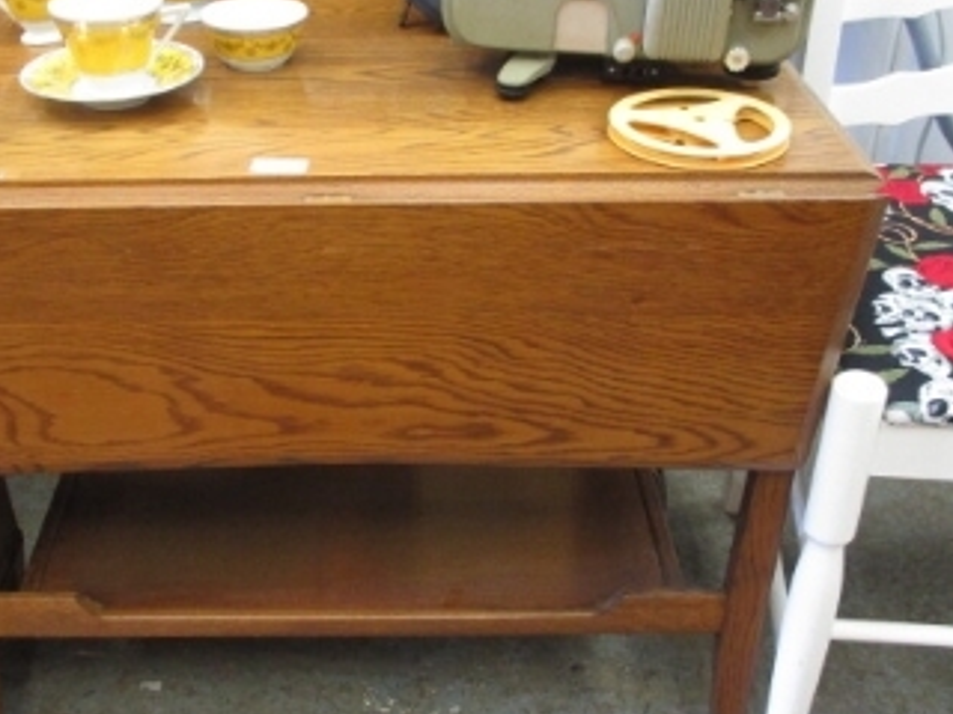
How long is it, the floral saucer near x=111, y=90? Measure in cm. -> 14 cm
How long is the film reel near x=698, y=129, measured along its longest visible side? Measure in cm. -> 13 cm
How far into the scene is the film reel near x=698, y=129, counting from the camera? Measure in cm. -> 118 cm
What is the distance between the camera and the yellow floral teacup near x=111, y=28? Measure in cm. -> 121 cm
